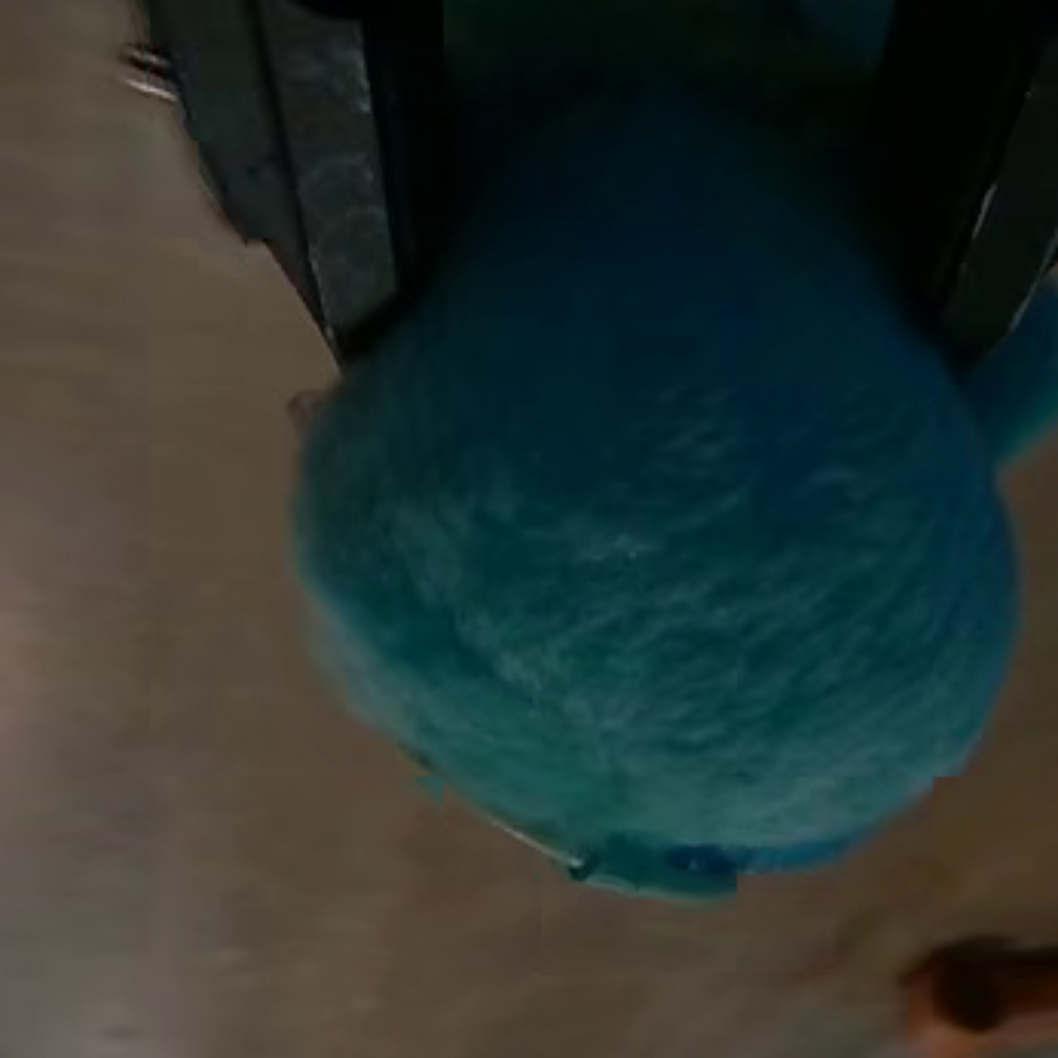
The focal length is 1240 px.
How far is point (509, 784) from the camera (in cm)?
9.7
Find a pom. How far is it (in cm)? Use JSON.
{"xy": [662, 564], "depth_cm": 7.8}
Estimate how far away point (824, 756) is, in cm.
8.7
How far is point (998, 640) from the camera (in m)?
0.092
